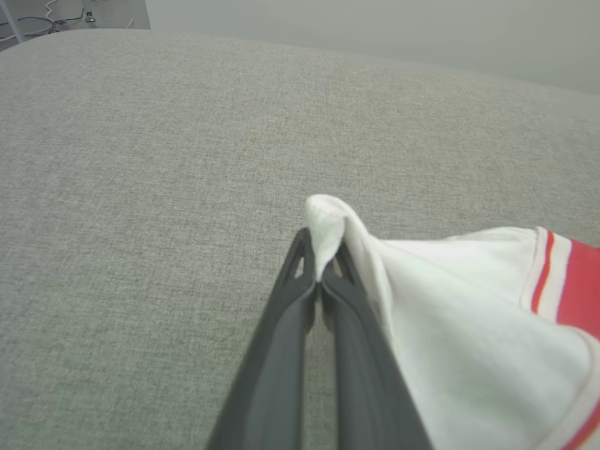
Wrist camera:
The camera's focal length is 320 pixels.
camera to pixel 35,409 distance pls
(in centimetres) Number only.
11.2

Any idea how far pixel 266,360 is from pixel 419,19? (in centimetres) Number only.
62.6

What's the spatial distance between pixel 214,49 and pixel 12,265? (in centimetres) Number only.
25.8

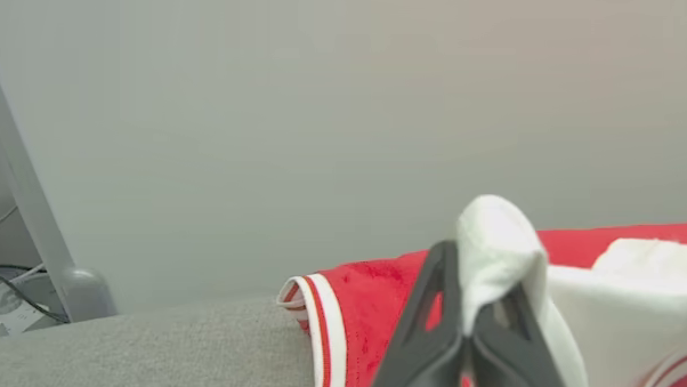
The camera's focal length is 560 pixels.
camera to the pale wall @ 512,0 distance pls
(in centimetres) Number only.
47.2

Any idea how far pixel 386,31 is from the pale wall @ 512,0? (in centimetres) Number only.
11.3

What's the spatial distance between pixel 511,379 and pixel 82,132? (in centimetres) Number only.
54.0

